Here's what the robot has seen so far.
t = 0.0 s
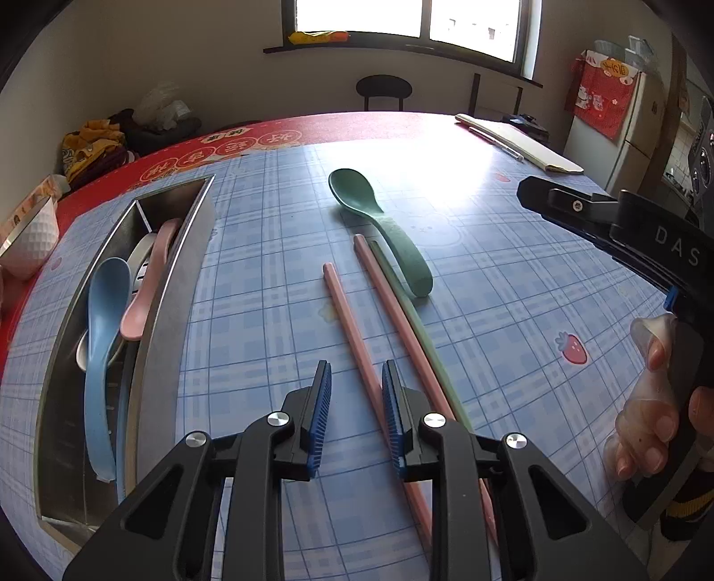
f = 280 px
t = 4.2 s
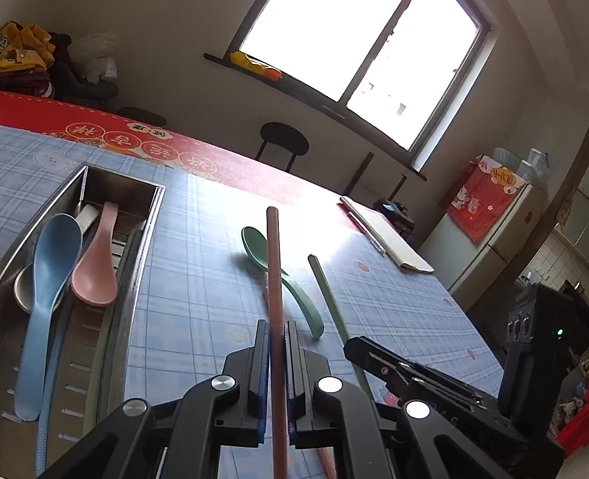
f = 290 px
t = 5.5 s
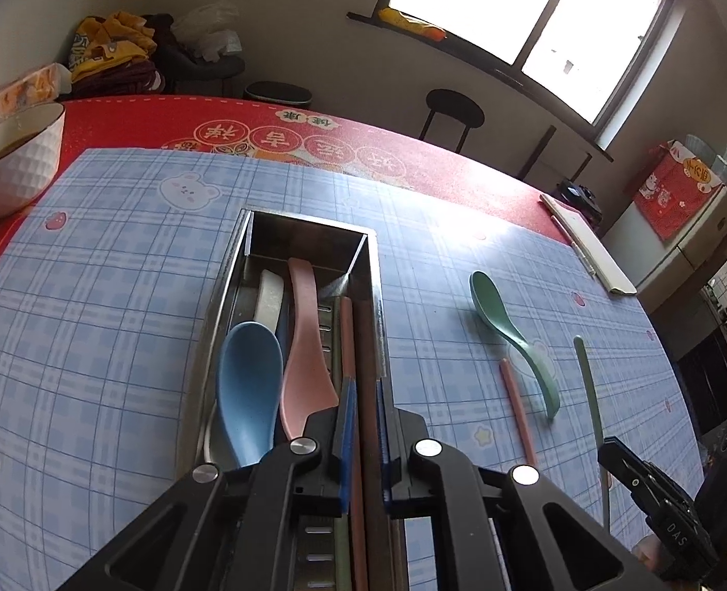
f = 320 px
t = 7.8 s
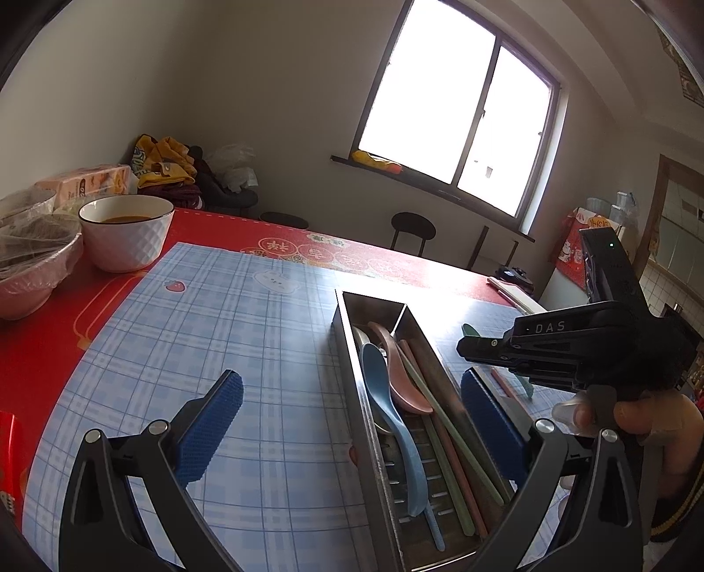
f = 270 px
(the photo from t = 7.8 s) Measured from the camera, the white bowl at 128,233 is 0.223 meters away.
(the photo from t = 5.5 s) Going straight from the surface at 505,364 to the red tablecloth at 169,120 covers 0.485 meters.
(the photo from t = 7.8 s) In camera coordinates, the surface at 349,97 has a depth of 1.042 meters.
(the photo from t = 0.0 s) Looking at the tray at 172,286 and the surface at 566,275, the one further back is the surface at 566,275.
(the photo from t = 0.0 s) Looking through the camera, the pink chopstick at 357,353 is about 0.140 meters away.
